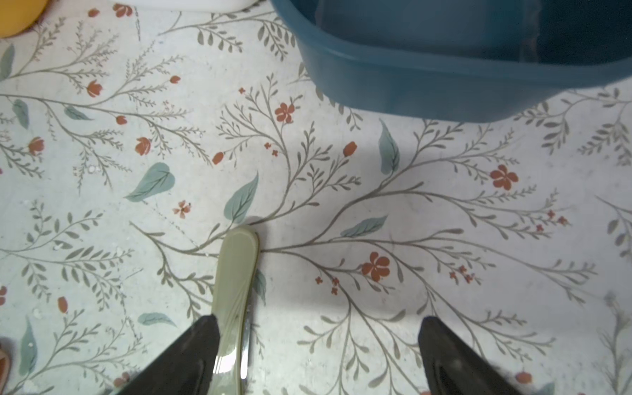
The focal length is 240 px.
Operator: Estimate the true distance between the blue tub at (405, 94) and the floral tabletop at (460, 208).
Robot: 7.2 centimeters
Operator: Compute the norm of the vector from the olive knife at (235, 282) to the spot at (271, 314).
Robot: 2.8 centimeters
Operator: What distance is there between the spot at (110, 223) and the spot at (54, 33)?
Robot: 14.3 centimeters
Operator: How distant is the spot at (590, 336) from the spot at (67, 296)?
Robot: 31.1 centimeters
Operator: How far off is the olive knife at (235, 282) from whoever took this picture?
Robot: 14.6 centimeters
Operator: nearer the camera? the spot at (251, 43) or the blue tub at (405, 94)
Robot: the blue tub at (405, 94)
Operator: Let me know the depth of the spot at (67, 296).
Robot: 15.4 centimeters
